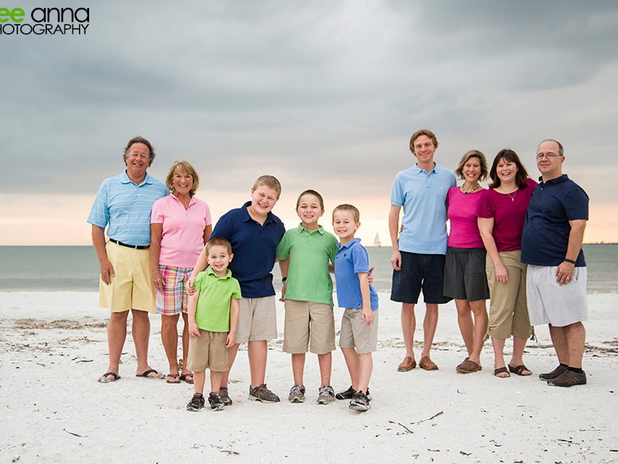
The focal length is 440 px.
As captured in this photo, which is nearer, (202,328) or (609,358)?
(202,328)

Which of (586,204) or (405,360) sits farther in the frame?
(405,360)

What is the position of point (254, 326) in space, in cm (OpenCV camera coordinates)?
(-49, 86, 404)

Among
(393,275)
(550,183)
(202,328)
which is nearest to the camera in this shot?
(202,328)

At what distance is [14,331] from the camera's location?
7.51m

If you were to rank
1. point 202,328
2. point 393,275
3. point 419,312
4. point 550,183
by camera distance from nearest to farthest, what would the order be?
1. point 202,328
2. point 550,183
3. point 393,275
4. point 419,312

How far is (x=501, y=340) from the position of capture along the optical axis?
15.6 ft

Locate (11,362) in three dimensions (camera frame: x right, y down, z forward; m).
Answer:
(-3.49, 1.53, 5.33)

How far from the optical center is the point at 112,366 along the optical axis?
15.6ft

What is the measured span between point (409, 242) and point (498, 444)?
7.95 feet

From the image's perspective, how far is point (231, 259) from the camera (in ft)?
13.0

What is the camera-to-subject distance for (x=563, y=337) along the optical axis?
181 inches

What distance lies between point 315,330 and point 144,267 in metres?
2.00

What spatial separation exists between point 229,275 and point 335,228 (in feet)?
3.38

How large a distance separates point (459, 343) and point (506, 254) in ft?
9.71

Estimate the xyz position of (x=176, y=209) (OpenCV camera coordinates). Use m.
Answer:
(-1.36, -0.23, 4.61)

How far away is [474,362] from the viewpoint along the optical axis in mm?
4898

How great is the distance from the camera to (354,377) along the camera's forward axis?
13.3 feet

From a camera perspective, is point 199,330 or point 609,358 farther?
point 609,358

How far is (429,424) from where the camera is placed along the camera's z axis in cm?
344

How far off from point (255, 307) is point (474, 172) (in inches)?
109

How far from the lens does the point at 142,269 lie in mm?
4721

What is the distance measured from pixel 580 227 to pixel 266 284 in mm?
3086
